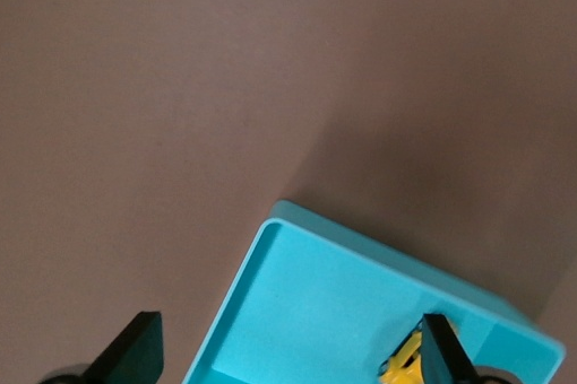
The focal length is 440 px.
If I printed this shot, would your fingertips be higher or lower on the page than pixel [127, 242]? lower
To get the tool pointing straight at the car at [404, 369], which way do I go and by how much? 10.3 centimeters right, 20.5 centimeters down
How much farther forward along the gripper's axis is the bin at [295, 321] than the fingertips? 31.1 centimeters
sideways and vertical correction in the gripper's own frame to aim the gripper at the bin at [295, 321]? 1.9 centimeters left, 15.0 centimeters down
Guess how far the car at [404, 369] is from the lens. 48.8 centimeters
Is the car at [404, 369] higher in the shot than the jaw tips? no
